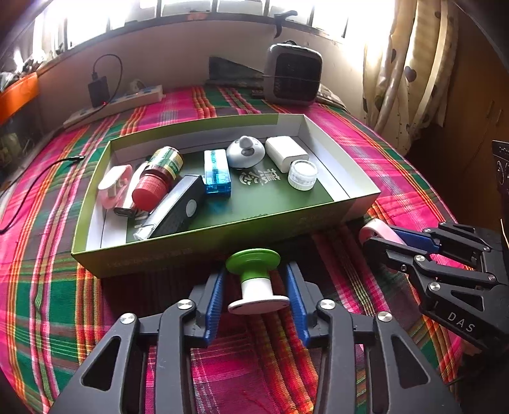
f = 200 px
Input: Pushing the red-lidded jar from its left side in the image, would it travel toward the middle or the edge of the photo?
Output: The middle
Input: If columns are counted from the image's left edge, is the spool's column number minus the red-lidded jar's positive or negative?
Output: Positive
